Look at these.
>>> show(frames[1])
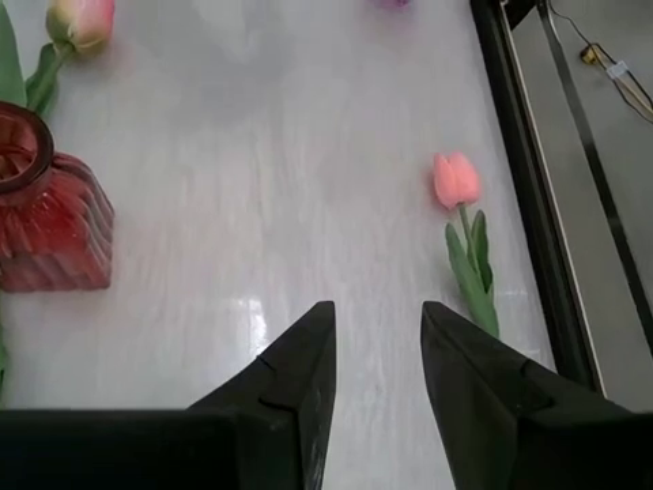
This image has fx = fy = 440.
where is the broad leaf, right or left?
left
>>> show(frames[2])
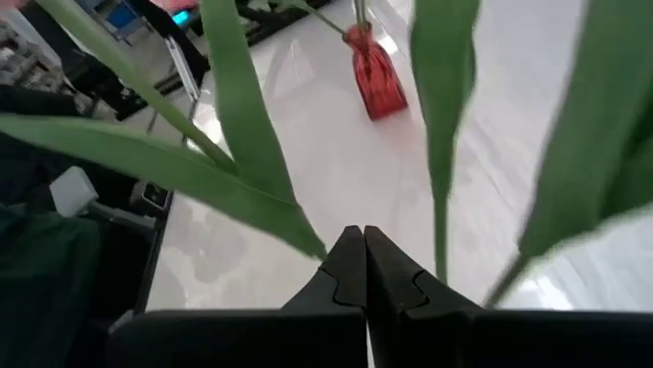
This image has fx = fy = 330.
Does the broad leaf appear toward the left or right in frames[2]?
left
